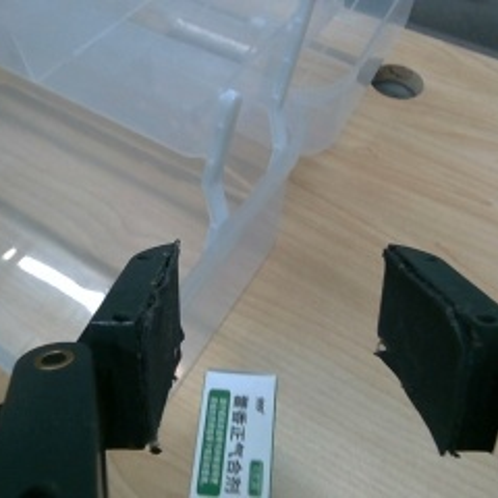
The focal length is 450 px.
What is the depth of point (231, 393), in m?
0.169
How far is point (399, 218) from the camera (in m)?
0.330
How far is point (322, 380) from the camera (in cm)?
26.7
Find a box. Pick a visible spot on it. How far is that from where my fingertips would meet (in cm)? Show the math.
Where the fingertips would meet: at (277, 275), depth ≈ 11.2 cm
Box: at (231, 472), depth ≈ 15.4 cm
Ahead = object depth - fingertip depth = 15.4 - 11.2 = 4.2 cm
Right of the fingertips ≈ -1.2 cm
Down from the fingertips ≈ 7.0 cm
Distance = √(ahead² + right² + down²) = √(4.2² + (-1.2)² + 7.0²) = 8.3 cm
